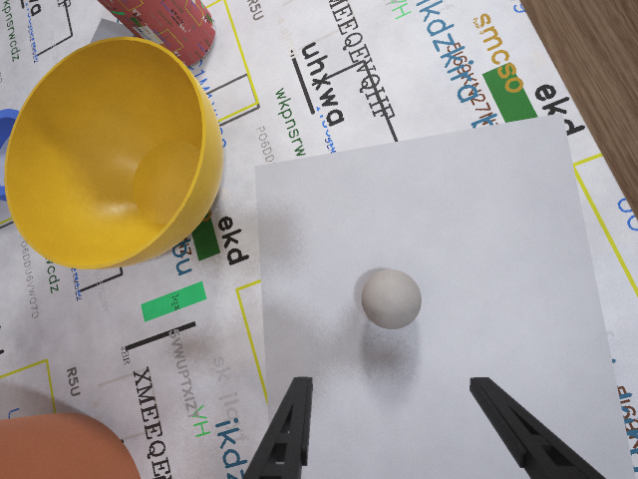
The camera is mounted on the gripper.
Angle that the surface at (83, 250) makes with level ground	71°
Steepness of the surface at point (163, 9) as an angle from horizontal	90°
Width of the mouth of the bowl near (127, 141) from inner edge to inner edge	6.7 inches
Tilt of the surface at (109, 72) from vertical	16°
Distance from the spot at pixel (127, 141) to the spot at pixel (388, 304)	11.3 inches
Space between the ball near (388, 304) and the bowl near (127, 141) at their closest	5.1 inches
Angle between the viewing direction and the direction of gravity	16°
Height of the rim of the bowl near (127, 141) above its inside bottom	3.3 inches
